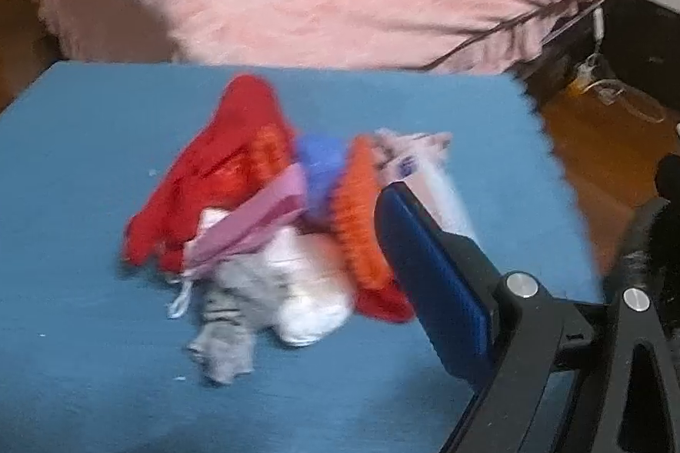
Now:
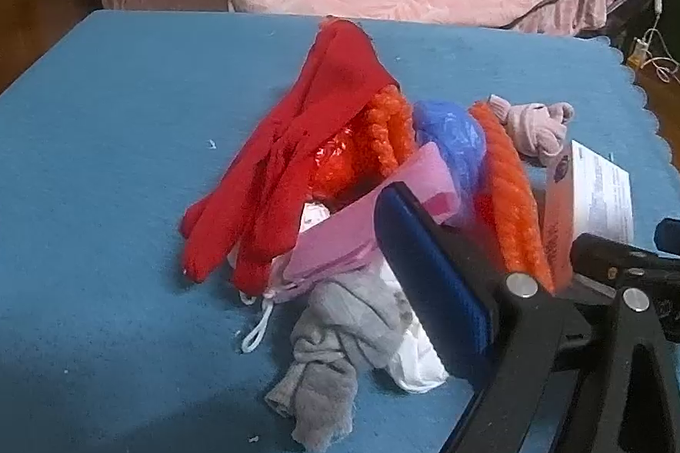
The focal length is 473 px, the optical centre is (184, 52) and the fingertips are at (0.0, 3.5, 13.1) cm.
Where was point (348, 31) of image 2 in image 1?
[248, 83]
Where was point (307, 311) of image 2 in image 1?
[212, 282]
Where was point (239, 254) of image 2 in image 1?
[165, 246]
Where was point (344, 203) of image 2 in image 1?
[233, 207]
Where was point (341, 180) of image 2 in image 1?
[232, 191]
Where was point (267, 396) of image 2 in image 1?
[187, 347]
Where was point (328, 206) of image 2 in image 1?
[224, 209]
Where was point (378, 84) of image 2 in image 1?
[261, 123]
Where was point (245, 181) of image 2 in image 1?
[169, 193]
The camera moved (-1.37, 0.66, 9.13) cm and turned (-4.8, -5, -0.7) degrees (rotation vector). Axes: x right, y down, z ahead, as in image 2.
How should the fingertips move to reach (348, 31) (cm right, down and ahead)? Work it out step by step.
Same point in image 1: (248, 83)
Lens distortion: too large to triangulate
Estimated depth ~ 25.7 cm
Right of the camera ~ 9.3 cm
Down from the camera ~ -1.1 cm
From the fingertips = (right, down, depth) - fingertips = (9.3, -1.1, 25.7) - (0.0, 3.5, 13.1) = (9.3, -4.6, 12.6) cm
Between the fingers? no
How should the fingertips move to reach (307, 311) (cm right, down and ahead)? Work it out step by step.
Same point in image 1: (212, 282)
Lens distortion: too large to triangulate
Estimated depth ~ 17.3 cm
Right of the camera ~ 5.2 cm
Down from the camera ~ 10.9 cm
From the fingertips = (right, down, depth) - fingertips = (5.2, 10.9, 17.3) - (0.0, 3.5, 13.1) = (5.2, 7.4, 4.2) cm
Between the fingers? no
